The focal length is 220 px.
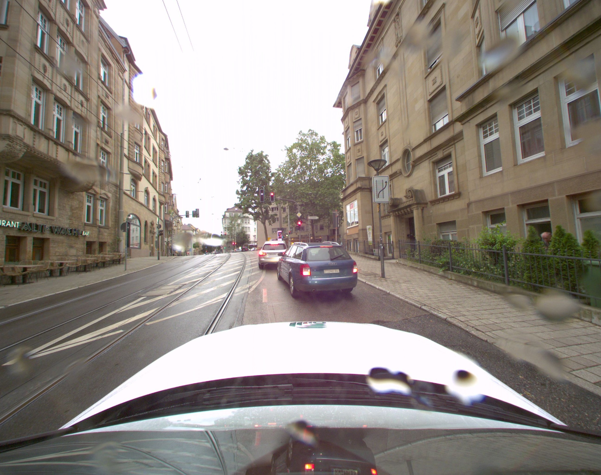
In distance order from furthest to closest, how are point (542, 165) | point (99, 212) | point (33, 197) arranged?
point (99, 212) > point (33, 197) > point (542, 165)

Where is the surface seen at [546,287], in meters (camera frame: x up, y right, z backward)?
(-1.06, 5.05, -4.70)

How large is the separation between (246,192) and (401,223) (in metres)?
43.3

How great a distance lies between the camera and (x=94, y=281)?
1012 cm

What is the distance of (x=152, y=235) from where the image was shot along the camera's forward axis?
2815 centimetres

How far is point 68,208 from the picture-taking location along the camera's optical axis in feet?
42.6

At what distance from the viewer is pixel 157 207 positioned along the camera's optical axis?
1236 inches

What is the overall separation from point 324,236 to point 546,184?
51716 mm

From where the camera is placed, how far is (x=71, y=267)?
13093 mm

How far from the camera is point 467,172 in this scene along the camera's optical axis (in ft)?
28.1

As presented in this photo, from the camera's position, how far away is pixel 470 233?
8.45 metres

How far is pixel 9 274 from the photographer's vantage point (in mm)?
8915

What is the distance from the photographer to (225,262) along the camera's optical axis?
1685 cm

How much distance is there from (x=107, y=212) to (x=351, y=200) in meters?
19.3

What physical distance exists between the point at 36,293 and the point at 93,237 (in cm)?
920

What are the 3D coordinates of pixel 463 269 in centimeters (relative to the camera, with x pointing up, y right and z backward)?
(-106, 514, -728)

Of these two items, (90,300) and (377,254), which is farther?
(377,254)

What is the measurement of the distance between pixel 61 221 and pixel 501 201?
809 inches

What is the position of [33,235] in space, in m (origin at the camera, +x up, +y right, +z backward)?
(0.04, -12.98, -10.76)

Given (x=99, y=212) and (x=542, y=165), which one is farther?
(x=99, y=212)

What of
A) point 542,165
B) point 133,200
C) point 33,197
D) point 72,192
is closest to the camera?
point 542,165

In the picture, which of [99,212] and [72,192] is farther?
[99,212]

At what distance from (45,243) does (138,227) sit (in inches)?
490
